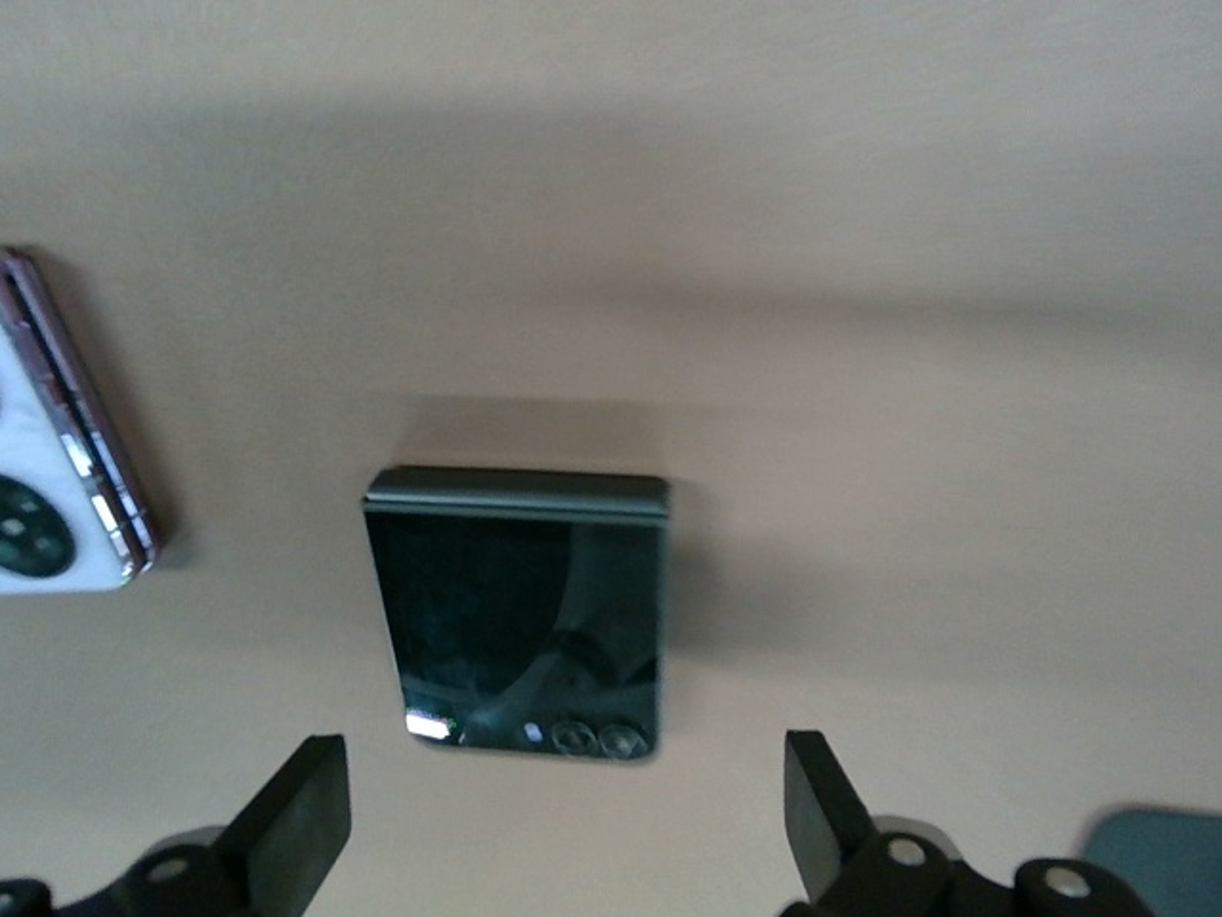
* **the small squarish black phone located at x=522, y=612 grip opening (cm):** 6.7
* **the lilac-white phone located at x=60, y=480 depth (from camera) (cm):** 17.3
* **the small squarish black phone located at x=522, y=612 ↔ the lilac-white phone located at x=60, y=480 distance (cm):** 11.3
